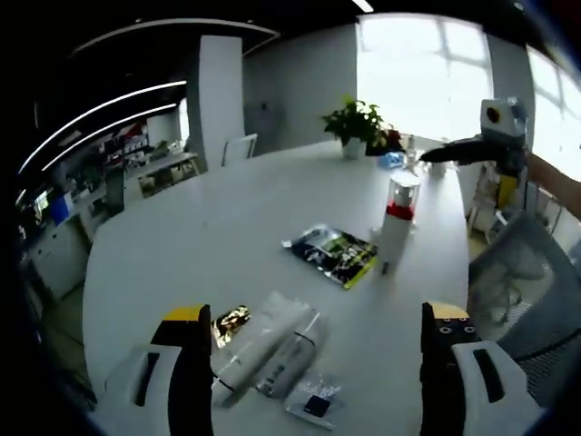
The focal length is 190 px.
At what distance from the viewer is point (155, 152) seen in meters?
2.740

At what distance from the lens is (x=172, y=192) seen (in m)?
0.712

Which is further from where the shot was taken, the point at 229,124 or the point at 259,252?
the point at 229,124

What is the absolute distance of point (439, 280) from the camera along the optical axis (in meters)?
0.269

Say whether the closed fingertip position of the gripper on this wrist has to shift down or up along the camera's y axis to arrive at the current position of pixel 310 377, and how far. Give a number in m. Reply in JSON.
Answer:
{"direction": "down", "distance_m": 0.120}

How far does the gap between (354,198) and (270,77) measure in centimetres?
294.6

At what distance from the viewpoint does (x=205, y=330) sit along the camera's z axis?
0.255 ft

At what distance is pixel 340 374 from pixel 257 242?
295mm

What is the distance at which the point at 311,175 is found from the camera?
2.462 ft

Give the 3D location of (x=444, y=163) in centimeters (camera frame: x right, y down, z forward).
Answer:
(67.3, -30.0, 75.9)

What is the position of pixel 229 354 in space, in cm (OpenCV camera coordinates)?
(-8.8, 14.3, 16.0)

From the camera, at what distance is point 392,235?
236 millimetres

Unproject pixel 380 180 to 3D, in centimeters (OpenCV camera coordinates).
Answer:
(27.5, -16.9, 70.2)

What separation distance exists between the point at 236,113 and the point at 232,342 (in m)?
2.897

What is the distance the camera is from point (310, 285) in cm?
28.6

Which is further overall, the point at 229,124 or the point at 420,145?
the point at 229,124

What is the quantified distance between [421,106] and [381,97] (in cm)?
49.2

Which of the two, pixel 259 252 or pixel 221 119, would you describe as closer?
pixel 259 252

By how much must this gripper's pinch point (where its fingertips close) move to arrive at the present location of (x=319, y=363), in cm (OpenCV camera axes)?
(1.3, 11.1, 5.5)

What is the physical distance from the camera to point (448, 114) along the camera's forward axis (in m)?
1.481

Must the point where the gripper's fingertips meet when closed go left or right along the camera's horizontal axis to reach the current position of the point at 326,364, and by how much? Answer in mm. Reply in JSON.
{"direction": "right", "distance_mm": 21}

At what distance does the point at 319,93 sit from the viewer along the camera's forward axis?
6.965 ft

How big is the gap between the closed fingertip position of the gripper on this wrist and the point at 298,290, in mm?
163

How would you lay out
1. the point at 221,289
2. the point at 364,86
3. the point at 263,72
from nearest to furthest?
the point at 221,289
the point at 364,86
the point at 263,72

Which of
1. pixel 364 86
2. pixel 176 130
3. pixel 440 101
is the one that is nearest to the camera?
pixel 440 101

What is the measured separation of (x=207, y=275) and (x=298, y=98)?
2.733 meters

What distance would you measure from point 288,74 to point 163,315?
9.961 feet
